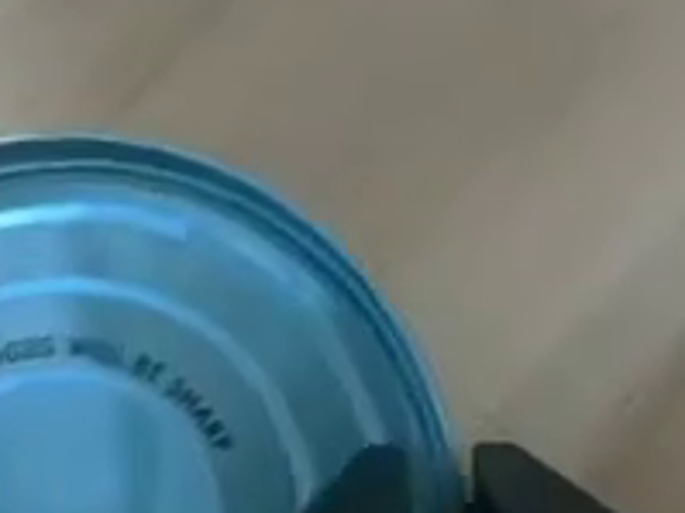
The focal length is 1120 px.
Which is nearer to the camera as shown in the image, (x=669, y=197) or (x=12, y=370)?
(x=12, y=370)

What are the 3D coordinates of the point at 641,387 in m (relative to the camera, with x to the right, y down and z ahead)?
(0.038, 0.017, 0.142)

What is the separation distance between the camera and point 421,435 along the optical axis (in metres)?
0.114

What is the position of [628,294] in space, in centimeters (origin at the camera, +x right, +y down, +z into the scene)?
(3.7, 0.5, 14.6)

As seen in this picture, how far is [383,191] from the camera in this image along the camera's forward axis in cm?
15.1

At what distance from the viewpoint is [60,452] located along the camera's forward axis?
0.372 feet

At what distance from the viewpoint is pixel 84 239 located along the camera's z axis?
11.7 centimetres

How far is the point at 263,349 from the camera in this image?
0.378ft

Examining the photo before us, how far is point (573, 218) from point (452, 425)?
0.032 metres

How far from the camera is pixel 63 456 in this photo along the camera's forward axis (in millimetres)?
113

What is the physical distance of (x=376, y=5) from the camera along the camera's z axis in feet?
0.518

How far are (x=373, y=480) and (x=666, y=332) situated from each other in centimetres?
6.4

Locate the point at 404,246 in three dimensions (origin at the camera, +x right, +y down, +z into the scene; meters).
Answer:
(0.008, -0.001, 0.149)

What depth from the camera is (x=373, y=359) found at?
4.54 inches

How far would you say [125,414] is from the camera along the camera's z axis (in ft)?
0.373

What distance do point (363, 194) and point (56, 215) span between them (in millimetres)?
47

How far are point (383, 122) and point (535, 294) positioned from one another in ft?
0.103

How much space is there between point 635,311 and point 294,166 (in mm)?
49

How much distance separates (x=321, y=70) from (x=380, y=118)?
0.036 ft

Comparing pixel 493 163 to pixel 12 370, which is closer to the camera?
pixel 12 370

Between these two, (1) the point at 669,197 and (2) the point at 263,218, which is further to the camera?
(1) the point at 669,197
